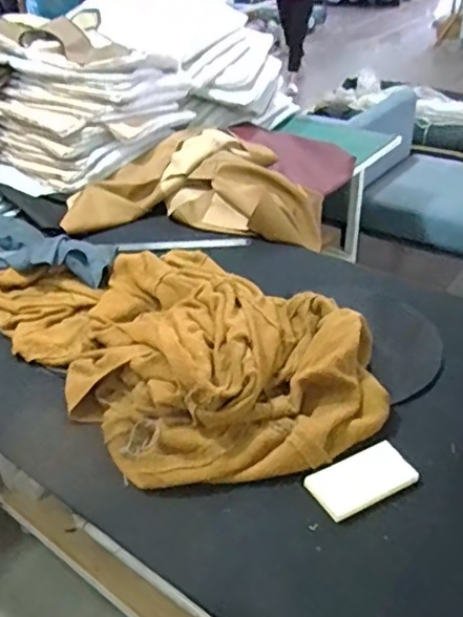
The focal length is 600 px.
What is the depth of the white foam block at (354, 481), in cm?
102.4
